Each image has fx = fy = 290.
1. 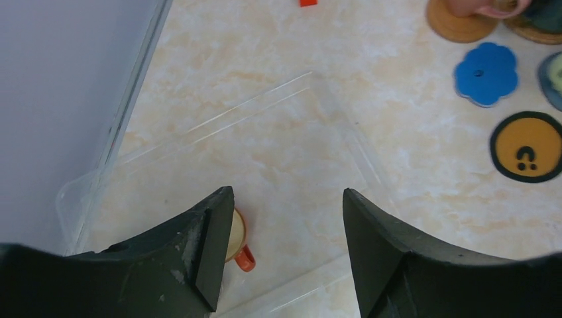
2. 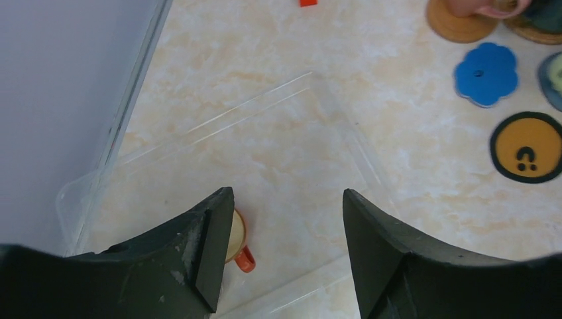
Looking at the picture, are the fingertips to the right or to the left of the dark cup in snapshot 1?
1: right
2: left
2
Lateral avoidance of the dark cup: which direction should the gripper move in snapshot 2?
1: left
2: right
1
